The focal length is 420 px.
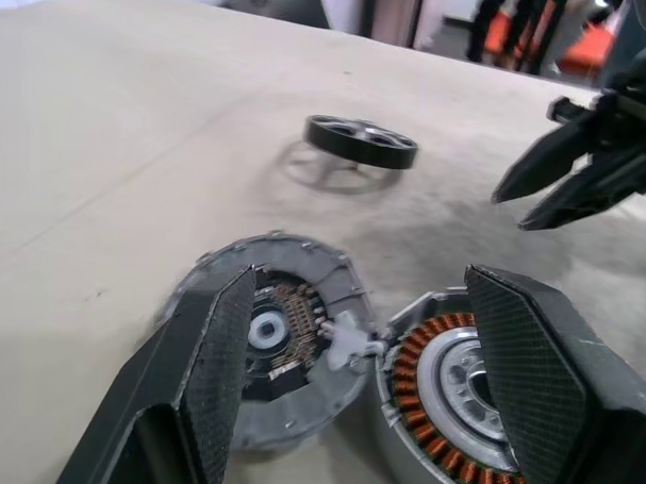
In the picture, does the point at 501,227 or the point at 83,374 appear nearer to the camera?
the point at 83,374

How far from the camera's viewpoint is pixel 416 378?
0.154 m

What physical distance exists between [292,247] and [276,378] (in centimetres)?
5.7

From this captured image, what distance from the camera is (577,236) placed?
273 mm

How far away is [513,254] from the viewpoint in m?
0.252

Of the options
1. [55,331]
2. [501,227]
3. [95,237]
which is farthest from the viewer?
[501,227]

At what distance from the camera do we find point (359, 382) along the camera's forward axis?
0.483ft

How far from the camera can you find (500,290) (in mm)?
86

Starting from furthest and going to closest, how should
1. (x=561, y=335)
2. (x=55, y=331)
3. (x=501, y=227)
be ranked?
(x=501, y=227) > (x=55, y=331) > (x=561, y=335)

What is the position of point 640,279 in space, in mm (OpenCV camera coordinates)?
(190, 22, 249)

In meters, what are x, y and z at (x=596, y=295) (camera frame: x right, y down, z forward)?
(0.153, 0.030, 0.233)

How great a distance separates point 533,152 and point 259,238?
14.8 centimetres

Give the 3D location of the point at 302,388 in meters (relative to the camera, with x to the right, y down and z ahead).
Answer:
(-0.007, 0.052, 0.149)

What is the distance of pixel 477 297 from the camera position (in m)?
0.100

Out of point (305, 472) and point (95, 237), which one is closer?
point (305, 472)

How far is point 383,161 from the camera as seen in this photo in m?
0.270

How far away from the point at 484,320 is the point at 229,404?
0.058m

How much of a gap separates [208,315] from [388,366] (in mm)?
101

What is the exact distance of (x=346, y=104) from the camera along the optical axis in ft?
1.312

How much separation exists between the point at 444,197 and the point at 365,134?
2.77 inches

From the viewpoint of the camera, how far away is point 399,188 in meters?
0.295

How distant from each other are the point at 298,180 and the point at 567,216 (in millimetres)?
165

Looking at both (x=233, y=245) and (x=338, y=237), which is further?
(x=338, y=237)
